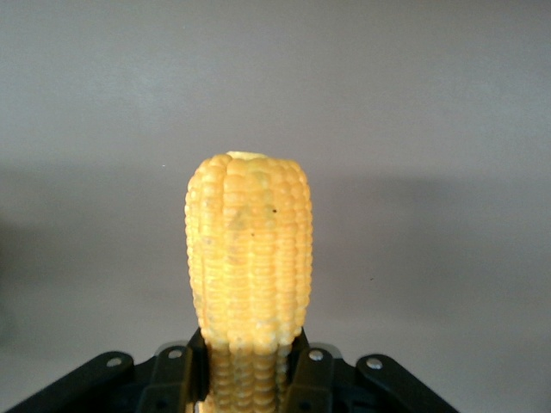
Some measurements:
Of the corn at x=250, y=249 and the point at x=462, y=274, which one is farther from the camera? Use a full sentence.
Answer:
Of the point at x=462, y=274 and the corn at x=250, y=249, the one farther from the camera is the point at x=462, y=274.
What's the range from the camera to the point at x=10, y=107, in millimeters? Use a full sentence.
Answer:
In this image, the depth of the point at x=10, y=107 is roughly 370 mm.
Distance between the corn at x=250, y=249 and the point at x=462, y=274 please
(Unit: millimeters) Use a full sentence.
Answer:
The point at x=462, y=274 lies at a distance from the corn at x=250, y=249 of about 362 mm.
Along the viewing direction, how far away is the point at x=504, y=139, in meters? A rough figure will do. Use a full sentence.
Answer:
The camera is separated from the point at x=504, y=139 by 0.35 m.
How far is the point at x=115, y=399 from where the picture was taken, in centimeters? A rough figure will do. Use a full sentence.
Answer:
The z-distance from the camera to the point at x=115, y=399 is 10 cm.
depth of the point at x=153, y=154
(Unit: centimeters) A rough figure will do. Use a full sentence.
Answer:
The distance between the lens and the point at x=153, y=154 is 37 cm.
